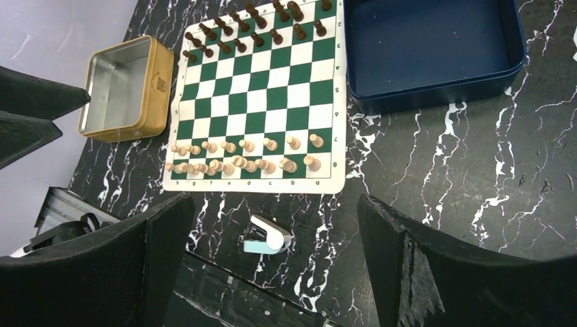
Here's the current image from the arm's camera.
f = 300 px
Check whether the dark blue tray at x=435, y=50 sits less than 70 cm away from the jaw tips.
yes

How far ahead, along the approach direction, is the board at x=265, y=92 from the gripper fingers? Reply in plain English.
The board: 32.1 cm.

Q: lateral offset of the board from the end effector's fingertips. Reply in plain English.
Maybe 2.6 cm left.

